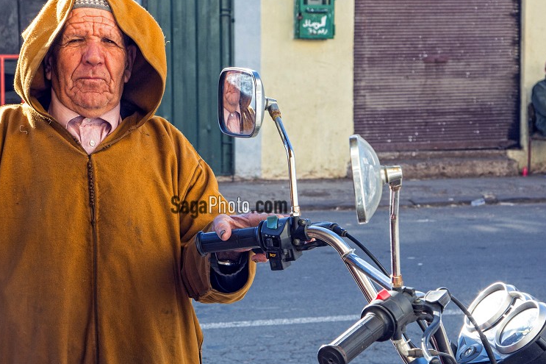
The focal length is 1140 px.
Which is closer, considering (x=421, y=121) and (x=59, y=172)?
(x=59, y=172)

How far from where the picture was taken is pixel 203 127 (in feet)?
42.0

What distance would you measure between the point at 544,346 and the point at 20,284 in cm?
126

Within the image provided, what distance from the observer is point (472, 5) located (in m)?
13.9

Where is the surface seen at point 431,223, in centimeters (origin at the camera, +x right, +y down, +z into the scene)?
(146, 39, 1050)

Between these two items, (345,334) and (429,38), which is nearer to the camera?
(345,334)

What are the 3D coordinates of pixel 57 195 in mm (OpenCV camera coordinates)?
(-527, 34, 2763)

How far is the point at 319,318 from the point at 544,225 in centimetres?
443

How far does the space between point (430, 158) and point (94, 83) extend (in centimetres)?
1133

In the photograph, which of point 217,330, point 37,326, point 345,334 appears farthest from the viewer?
point 217,330

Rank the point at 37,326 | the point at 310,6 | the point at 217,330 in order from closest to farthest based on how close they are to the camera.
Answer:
the point at 37,326
the point at 217,330
the point at 310,6

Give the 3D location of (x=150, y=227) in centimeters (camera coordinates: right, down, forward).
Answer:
(-31, 11, 281)

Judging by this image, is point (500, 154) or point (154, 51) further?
point (500, 154)

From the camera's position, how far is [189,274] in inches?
108

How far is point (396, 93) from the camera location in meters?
13.7

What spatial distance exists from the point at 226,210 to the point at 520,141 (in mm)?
11838

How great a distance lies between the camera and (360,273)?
2.05m

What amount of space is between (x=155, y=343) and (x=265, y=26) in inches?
407

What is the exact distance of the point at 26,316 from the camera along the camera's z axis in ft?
8.89

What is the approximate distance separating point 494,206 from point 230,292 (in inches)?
372

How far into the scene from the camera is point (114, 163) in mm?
2818

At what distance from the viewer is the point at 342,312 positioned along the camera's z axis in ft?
22.2

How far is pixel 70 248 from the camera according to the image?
2.75 meters
